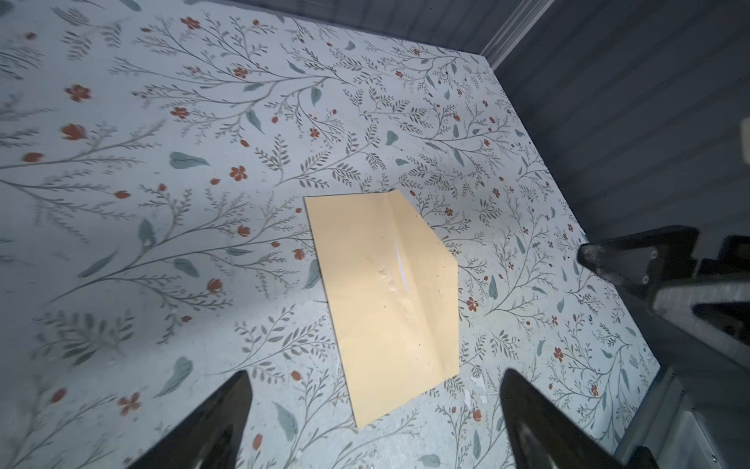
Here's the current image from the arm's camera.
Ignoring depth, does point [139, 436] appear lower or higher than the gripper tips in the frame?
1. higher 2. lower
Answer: 2.
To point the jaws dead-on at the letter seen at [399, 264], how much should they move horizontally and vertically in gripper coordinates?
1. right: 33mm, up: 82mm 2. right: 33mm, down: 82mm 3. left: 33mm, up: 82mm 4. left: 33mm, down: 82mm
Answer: 2.
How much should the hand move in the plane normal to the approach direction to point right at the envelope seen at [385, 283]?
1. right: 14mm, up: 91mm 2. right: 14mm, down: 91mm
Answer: 2.
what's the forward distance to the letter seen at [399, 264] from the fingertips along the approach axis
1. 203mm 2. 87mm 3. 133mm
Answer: 1.
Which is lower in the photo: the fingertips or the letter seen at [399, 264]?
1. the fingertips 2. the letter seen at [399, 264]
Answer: 1.
